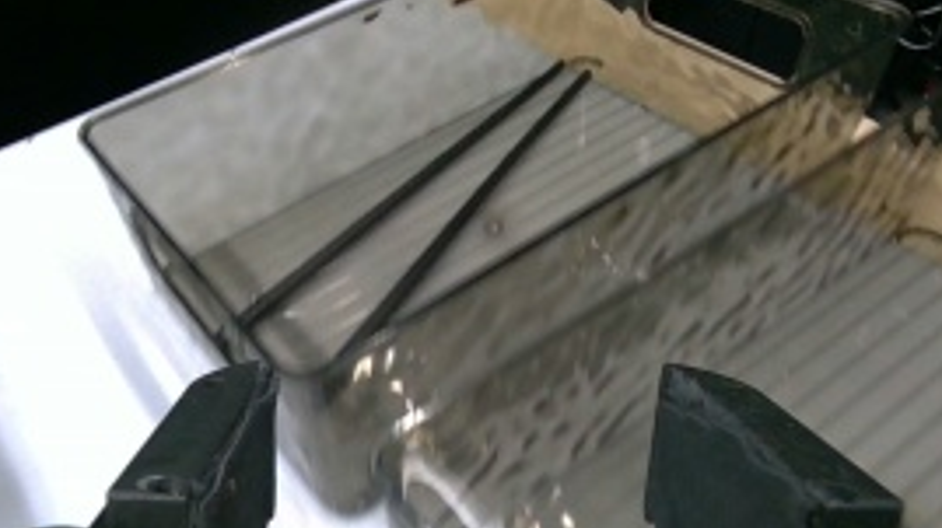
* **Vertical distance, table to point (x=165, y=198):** 3.4 cm
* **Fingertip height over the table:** 12.9 cm
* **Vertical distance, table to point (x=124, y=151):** 6.0 cm
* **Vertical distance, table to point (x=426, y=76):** 3.1 cm
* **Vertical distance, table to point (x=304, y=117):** 4.0 cm
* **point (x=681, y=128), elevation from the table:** 0.0 cm
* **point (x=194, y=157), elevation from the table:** 4.5 cm
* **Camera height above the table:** 22.1 cm
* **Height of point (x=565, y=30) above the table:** 2.0 cm
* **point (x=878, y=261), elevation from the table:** 0.0 cm
